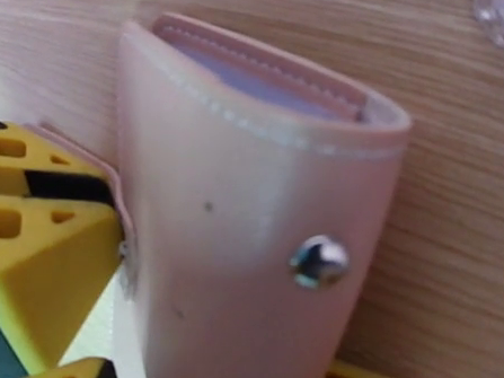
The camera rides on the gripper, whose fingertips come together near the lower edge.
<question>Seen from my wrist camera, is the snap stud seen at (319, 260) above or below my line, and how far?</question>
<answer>5cm up.</answer>
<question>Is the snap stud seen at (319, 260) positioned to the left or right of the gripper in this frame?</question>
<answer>Right.</answer>
